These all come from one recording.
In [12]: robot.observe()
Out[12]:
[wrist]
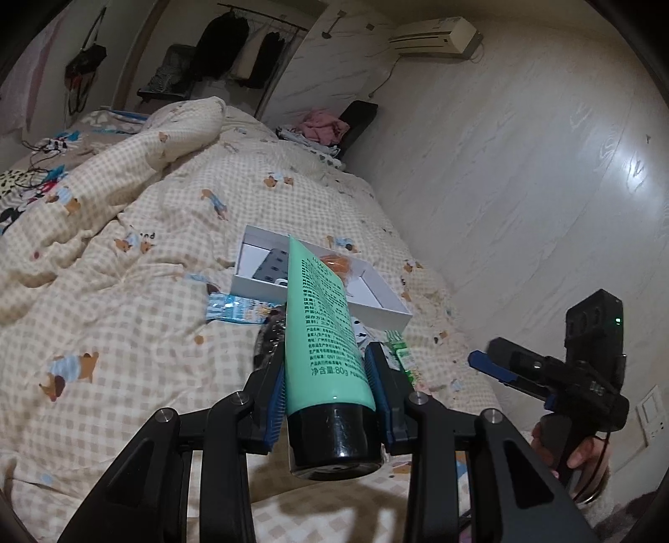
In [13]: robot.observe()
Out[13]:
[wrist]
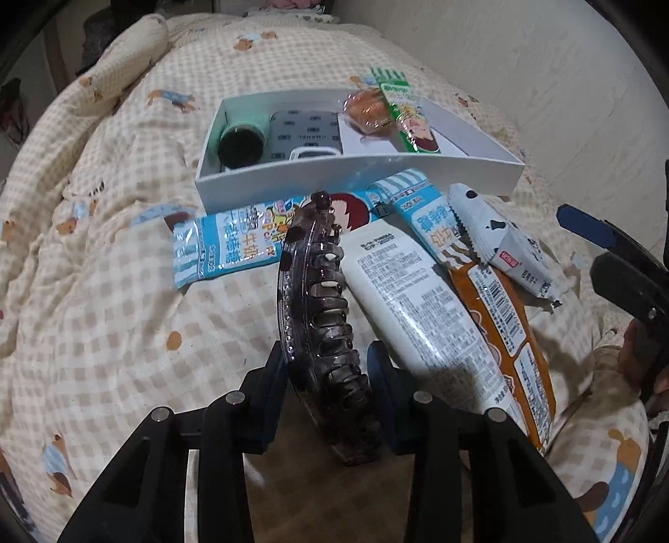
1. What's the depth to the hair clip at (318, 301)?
I'd say 10.4 cm.
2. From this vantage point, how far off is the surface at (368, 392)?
I'd say 9.6 cm.
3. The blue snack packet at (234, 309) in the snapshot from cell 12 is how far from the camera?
The depth is 27.2 cm.
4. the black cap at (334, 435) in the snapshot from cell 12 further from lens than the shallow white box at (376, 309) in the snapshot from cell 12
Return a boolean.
false
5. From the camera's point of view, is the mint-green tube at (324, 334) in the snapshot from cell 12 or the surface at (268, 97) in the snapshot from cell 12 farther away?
Looks like the surface at (268, 97) in the snapshot from cell 12.
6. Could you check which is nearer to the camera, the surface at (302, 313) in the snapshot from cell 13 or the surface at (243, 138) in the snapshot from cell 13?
Pretty sure it's the surface at (302, 313) in the snapshot from cell 13.
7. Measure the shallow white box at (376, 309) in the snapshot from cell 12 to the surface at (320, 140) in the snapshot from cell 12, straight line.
Estimated: 154.9 cm.
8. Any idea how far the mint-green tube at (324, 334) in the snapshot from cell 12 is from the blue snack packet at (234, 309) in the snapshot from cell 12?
Estimated: 19.9 cm.
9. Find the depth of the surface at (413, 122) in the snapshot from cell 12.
It's about 115.5 cm away.
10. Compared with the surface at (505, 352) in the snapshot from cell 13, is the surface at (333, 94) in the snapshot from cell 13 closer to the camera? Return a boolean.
false
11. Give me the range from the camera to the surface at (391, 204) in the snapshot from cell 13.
Somewhere near 12.1 cm.
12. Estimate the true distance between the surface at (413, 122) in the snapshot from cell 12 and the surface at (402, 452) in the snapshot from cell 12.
Close to 151.8 cm.
